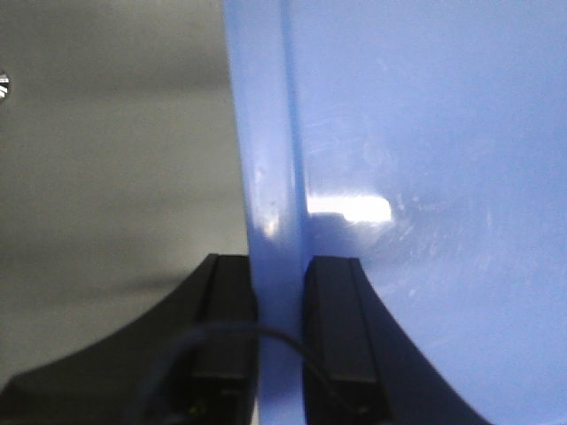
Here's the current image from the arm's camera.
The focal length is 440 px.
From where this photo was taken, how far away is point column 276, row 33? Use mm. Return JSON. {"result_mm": 100}
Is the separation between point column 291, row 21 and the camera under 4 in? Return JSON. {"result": false}
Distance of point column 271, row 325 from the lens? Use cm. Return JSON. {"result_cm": 10.1}
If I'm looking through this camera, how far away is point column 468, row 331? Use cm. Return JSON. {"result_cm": 14.6}
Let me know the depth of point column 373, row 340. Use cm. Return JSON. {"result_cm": 7.7}
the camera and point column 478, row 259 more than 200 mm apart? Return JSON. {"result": false}
